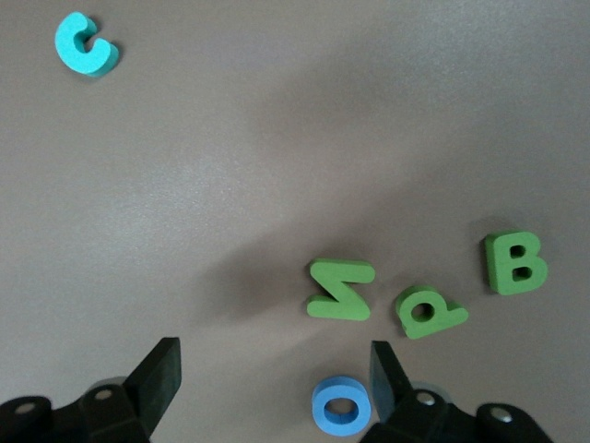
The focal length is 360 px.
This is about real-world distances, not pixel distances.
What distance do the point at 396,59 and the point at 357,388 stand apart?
166 mm

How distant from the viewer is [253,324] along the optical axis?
193mm

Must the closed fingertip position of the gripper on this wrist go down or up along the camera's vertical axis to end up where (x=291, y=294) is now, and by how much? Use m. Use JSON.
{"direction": "up", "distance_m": 0.026}

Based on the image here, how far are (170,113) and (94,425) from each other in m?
0.133

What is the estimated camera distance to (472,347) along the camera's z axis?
192mm

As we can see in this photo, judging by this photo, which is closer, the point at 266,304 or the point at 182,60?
the point at 182,60

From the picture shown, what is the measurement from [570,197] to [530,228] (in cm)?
2.3

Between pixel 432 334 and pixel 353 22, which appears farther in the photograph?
pixel 432 334

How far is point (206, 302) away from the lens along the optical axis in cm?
19.1

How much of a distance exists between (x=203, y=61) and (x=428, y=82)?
0.106 meters

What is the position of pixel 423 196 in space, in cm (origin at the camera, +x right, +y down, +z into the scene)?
(6.2, -1.4, 17.6)

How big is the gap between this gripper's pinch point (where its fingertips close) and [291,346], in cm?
3.1

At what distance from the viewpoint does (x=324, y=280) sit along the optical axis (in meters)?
0.178

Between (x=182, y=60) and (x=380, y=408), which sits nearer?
(x=380, y=408)

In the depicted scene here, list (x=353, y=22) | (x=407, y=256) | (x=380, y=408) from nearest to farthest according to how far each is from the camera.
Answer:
(x=380, y=408)
(x=353, y=22)
(x=407, y=256)

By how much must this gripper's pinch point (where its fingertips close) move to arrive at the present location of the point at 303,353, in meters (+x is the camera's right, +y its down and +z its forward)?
(0.014, 0.008, 0.031)

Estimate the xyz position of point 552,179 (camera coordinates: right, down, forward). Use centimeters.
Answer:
(12.4, -2.2, 17.3)

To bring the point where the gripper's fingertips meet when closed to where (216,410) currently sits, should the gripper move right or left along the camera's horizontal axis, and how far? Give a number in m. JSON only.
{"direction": "left", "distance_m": 0.037}

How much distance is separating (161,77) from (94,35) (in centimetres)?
3.6

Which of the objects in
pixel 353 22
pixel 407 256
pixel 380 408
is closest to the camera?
pixel 380 408

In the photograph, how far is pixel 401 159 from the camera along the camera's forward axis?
173 mm

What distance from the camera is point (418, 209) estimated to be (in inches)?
6.98

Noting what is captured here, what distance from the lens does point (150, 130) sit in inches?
6.84

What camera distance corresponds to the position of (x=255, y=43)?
16.4cm

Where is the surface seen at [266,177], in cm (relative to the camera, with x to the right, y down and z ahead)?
(-1.5, -2.4, 17.7)

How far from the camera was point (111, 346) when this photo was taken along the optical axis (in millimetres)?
198

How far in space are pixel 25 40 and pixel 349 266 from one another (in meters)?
0.187
